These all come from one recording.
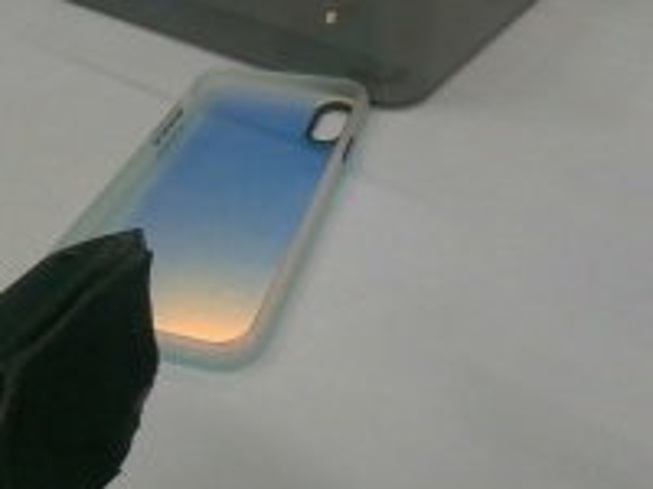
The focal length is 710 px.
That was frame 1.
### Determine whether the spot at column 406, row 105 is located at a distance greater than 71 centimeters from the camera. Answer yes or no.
No.

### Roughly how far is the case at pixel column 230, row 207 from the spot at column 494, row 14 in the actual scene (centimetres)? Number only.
17.1

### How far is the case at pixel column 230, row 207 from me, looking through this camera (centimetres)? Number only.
25.4

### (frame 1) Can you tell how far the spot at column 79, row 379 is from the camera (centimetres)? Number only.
7.4

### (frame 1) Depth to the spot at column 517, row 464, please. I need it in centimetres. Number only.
17.7

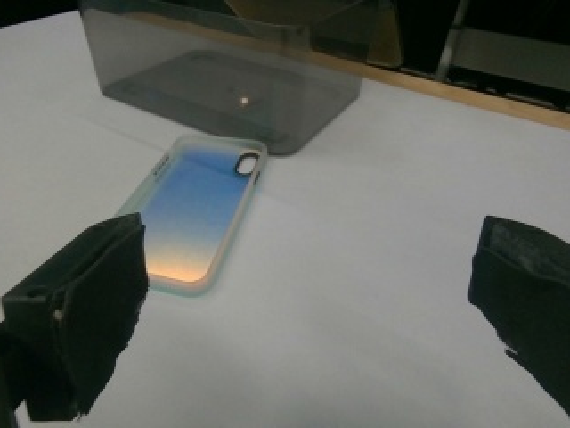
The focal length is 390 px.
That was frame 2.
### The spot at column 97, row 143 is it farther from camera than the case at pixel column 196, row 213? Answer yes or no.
Yes.

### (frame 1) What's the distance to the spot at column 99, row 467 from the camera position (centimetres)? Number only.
7.8

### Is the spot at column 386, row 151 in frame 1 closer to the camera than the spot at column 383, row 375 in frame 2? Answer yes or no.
No.

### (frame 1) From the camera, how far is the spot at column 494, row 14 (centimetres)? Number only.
33.5

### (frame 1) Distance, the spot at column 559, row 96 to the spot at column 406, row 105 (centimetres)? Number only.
7.0

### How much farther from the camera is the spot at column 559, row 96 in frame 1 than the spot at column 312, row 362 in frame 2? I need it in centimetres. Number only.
12.8

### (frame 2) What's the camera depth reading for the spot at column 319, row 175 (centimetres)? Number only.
29.3

